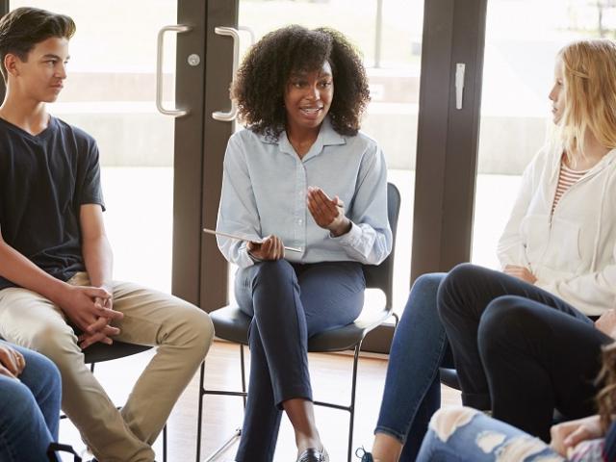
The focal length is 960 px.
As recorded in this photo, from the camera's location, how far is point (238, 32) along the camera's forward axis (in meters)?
3.66

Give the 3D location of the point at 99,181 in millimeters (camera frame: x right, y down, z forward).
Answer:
(-605, -144, 2777)

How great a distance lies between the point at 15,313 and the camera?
2381 mm

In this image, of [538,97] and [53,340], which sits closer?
[53,340]

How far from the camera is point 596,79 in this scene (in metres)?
2.47

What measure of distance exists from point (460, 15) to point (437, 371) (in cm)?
155

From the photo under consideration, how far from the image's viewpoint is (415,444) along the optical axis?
2434 millimetres

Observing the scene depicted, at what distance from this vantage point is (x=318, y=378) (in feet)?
11.7

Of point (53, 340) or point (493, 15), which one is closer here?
point (53, 340)

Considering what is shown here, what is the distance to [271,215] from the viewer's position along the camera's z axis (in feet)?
9.18

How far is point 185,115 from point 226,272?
65cm

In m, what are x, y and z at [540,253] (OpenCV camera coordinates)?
(0.61, 0.06, 2.53)

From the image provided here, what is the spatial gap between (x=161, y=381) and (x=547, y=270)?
1.04 metres

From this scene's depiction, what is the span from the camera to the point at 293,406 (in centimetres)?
232

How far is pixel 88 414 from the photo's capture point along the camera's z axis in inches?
90.0

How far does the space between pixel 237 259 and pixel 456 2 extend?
1.38 m

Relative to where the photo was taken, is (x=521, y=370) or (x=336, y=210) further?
(x=336, y=210)

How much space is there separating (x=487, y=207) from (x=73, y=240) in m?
1.62

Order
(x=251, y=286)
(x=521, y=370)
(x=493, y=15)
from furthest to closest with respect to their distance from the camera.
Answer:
(x=493, y=15) > (x=251, y=286) > (x=521, y=370)

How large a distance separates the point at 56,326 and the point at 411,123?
5.74 feet

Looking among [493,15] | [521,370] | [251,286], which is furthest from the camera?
[493,15]

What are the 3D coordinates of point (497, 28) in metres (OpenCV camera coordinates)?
(0.68, -0.73, 3.45)

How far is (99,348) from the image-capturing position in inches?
97.0
